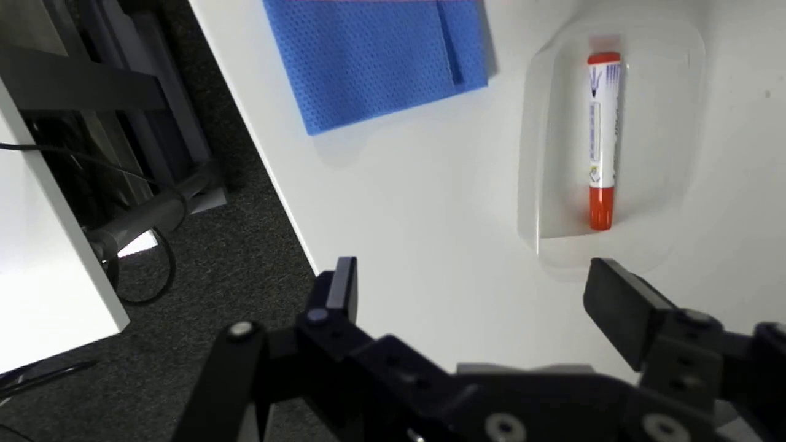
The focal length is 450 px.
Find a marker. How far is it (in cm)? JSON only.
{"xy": [604, 142], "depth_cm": 33.3}
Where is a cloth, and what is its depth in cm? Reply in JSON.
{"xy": [381, 61], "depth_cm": 29.6}
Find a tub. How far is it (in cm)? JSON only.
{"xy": [666, 142], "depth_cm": 35.9}
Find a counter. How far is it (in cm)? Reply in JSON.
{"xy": [417, 196], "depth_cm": 33.4}
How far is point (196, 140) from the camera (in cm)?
110.1
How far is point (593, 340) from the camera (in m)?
0.396
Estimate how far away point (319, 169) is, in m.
0.315
